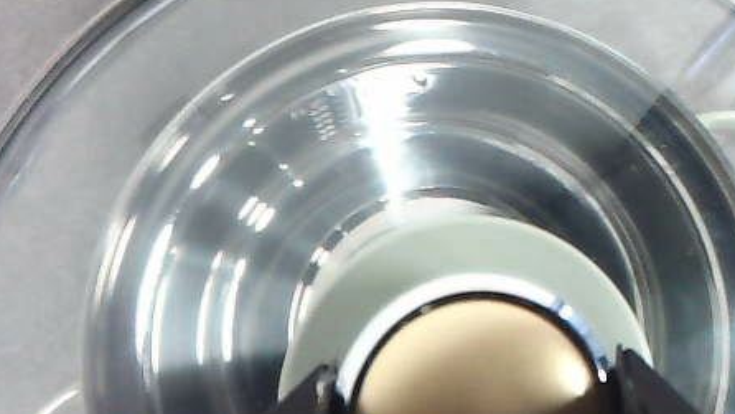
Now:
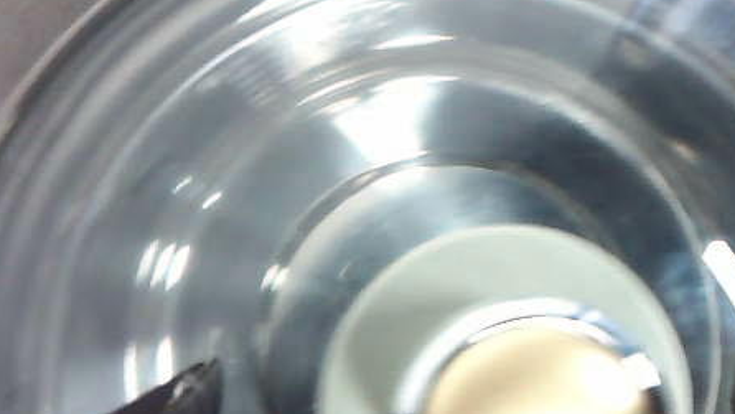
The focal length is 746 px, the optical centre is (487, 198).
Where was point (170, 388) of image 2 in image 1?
on the gripper
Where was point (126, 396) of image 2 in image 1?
[230, 317]
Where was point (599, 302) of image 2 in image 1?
[544, 271]
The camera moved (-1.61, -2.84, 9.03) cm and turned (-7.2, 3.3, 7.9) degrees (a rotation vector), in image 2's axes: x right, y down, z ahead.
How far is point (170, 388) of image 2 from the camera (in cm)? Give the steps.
Match in image 1: it moves with the camera, so can't triangulate
Estimated depth ≈ 11.2 cm
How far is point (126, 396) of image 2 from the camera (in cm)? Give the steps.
Match in image 1: (230, 317)
Lens distortion: small
Corrected for the turn = (230, 317) rotated by (7.2, -3.3, -7.9) degrees = (198, 261)
Parallax in y = 261 − 396 = -135 px
Pixels from centre = 261 − 198 = 63 px
Depth = (focal length × move down − pixels from centre × move ahead) ÷ parallax = (746 × (-2.84) − 63 × 9.03) ÷ (-135) = (-2118.64 − 568.89) ÷ (-135) = -2687.53 ÷ (-135) = 19.9 cm
